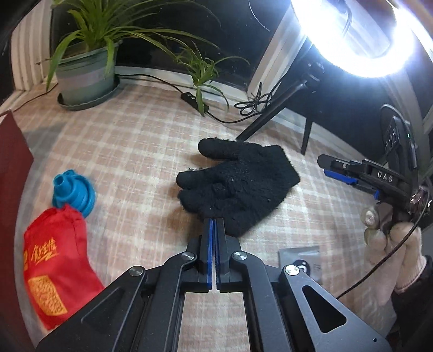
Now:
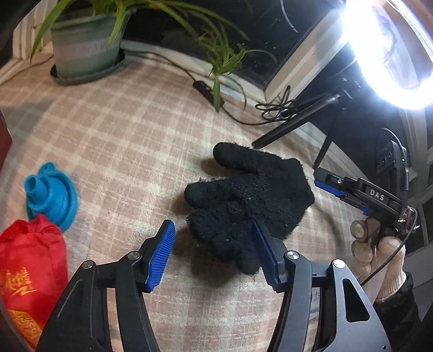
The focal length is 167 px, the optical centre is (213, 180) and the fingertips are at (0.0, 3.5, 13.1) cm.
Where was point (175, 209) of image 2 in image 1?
[171, 194]
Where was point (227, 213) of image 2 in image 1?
[212, 191]
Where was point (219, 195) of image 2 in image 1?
[205, 179]
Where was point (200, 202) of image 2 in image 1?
[189, 185]
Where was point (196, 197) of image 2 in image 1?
[185, 182]
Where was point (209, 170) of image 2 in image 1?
[198, 163]
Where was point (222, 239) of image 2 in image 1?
[207, 209]
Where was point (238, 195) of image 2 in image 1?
[222, 178]
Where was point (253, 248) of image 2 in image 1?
[236, 216]
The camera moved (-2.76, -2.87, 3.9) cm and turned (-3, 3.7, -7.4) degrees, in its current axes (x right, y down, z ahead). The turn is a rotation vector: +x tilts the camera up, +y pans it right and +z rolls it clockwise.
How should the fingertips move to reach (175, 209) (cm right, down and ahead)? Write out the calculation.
In image 1: (171, 194)
Lens distortion: small
With the camera's turn undone = (171, 194) rotated by (3, -3.7, 7.4) degrees = (159, 179)
Shift in y = 179 - 209 = -30 px
Pixels from centre = 179 - 180 = -1 px
Depth = (focal length × move down - pixels from centre × move ahead) / shift = (167 × (-2.87) - (-1) × 3.9) / (-30) = (-479.29 - (-3.9)) / (-30) = -475.39 / (-30) = 15.8 cm
Right of the camera ≈ -3.7 cm
Down from the camera ≈ 2.9 cm
Offset = (right, down, depth) - fingertips = (-3.7, 2.9, 15.8) - (0.0, 3.5, 13.1) = (-3.7, -0.6, 2.7) cm
Between the fingers? no
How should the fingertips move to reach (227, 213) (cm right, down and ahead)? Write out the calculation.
In image 1: (212, 191)
Lens distortion: small
With the camera's turn undone = (212, 191) rotated by (3, -3.7, 7.4) degrees = (200, 181)
Shift in y = 181 - 213 = -32 px
Pixels from centre = 181 - 180 = 1 px
Depth = (focal length × move down - pixels from centre × move ahead) / shift = (167 × (-2.87) - 1 × 3.9) / (-32) = (-479.29 - 3.9) / (-32) = -483.19 / (-32) = 15.1 cm
Right of the camera = (x - centre x) × depth / focal length = (227 - 213) × 15.1 / 167 = 1.3 cm
Down from the camera = (y - centre y) × depth / focal length = (213 - 180) × 15.1 / 167 = 3.0 cm
Offset = (right, down, depth) - fingertips = (1.3, 3.0, 15.1) - (0.0, 3.5, 13.1) = (1.3, -0.5, 2.0) cm
Between the fingers? no
